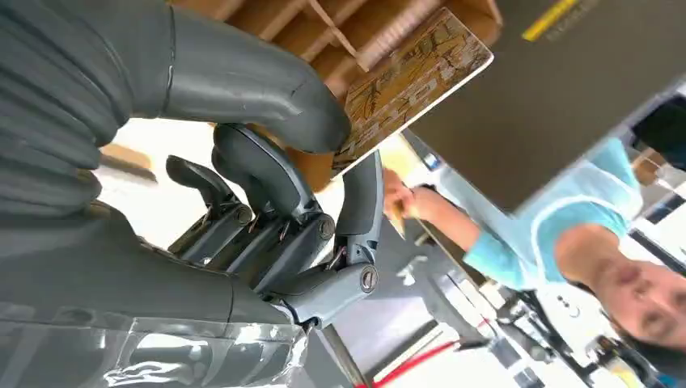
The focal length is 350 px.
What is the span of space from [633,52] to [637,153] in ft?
8.35

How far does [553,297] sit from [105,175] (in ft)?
6.96

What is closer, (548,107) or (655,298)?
(548,107)

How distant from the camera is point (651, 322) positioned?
621 millimetres

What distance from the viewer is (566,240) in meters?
0.77

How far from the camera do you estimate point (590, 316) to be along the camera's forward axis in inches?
69.66

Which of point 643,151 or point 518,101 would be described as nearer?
point 518,101

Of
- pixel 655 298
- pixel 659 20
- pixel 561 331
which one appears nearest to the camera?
pixel 659 20

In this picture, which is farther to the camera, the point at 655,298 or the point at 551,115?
the point at 655,298

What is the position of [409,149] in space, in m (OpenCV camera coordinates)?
(0.110, -0.079, 0.583)

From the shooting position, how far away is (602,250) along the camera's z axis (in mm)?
723

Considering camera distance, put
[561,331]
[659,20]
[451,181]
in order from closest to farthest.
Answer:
1. [659,20]
2. [451,181]
3. [561,331]

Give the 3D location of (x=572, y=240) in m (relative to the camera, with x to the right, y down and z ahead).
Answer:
(0.505, 0.096, 0.766)

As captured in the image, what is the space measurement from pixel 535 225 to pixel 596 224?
0.390ft

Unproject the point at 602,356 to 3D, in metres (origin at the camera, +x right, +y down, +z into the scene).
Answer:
(1.272, 0.784, 1.701)

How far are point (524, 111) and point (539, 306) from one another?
1.95 metres

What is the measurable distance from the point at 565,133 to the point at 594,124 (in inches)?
0.76

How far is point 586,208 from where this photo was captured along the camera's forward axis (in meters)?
0.77

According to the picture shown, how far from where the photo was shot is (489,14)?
260 mm

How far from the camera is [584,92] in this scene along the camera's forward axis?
277mm

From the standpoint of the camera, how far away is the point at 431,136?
1.173ft

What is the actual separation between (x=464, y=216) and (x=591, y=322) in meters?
1.44

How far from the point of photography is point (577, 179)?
777 millimetres
